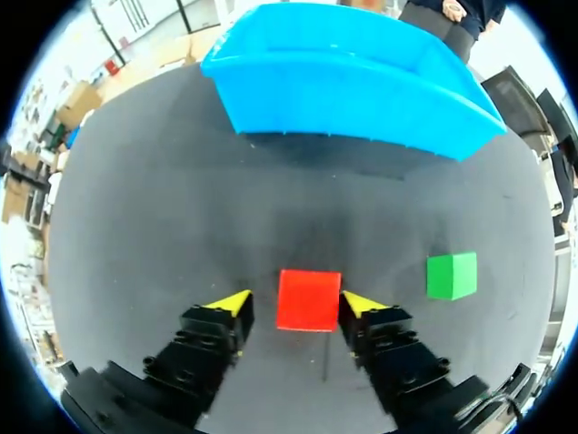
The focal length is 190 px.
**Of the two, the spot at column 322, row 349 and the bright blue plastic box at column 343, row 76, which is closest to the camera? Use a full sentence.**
The spot at column 322, row 349 and the bright blue plastic box at column 343, row 76 differ in depth, and the closer of them is the bright blue plastic box at column 343, row 76.

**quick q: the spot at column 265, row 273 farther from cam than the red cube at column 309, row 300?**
yep

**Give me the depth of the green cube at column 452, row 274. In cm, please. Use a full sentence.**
Looking through the camera, the green cube at column 452, row 274 is about 8.4 centimeters away.

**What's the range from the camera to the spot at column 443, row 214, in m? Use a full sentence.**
In camera coordinates, the spot at column 443, row 214 has a depth of 0.121 meters.

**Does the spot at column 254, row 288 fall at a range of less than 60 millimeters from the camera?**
nope

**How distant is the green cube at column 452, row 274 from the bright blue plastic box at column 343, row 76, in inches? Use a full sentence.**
In the real scene, the bright blue plastic box at column 343, row 76 and the green cube at column 452, row 274 are separated by 5.3 inches, point to point.

